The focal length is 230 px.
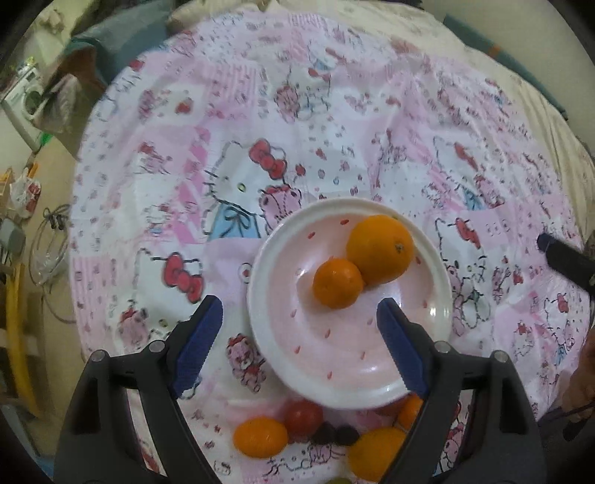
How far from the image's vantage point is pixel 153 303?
165mm

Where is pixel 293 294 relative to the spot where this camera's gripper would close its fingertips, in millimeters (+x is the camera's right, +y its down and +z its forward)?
(-4, 16, 74)

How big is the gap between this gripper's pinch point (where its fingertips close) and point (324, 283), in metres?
0.06

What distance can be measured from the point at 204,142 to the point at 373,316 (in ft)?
0.91

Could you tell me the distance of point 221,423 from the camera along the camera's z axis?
14.2cm

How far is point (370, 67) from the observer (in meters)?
0.32

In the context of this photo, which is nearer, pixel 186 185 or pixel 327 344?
pixel 327 344

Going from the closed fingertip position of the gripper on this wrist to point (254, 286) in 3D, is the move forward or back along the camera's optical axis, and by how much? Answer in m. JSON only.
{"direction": "forward", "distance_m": 0.050}

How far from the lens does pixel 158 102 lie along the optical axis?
0.24 metres

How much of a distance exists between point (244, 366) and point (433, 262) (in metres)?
0.21

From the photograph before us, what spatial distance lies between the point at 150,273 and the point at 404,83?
1.602 feet

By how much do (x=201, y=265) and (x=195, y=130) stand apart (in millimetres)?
184

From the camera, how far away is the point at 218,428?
14.0cm

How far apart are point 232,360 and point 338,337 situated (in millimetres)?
96

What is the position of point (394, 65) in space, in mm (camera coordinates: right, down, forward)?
(189, -342, 328)

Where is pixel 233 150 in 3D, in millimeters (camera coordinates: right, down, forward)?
(-78, -105, 253)

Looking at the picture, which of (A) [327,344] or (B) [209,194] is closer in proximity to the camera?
(A) [327,344]

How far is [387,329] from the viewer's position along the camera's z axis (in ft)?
0.32

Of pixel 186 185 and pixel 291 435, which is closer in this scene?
pixel 291 435

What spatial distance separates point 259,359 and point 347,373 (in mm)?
79

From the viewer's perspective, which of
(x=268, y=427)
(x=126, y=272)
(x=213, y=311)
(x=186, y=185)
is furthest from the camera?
(x=186, y=185)

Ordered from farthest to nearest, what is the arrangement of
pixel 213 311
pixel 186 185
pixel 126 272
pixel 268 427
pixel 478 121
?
pixel 478 121 > pixel 186 185 > pixel 126 272 > pixel 268 427 > pixel 213 311

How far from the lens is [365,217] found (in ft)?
0.76

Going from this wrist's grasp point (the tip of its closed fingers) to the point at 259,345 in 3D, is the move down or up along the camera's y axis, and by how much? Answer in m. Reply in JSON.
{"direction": "down", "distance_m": 0.046}

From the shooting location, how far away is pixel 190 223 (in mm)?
206

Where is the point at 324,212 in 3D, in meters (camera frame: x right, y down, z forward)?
(0.025, -0.026, 0.224)

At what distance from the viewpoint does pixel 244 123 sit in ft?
0.91
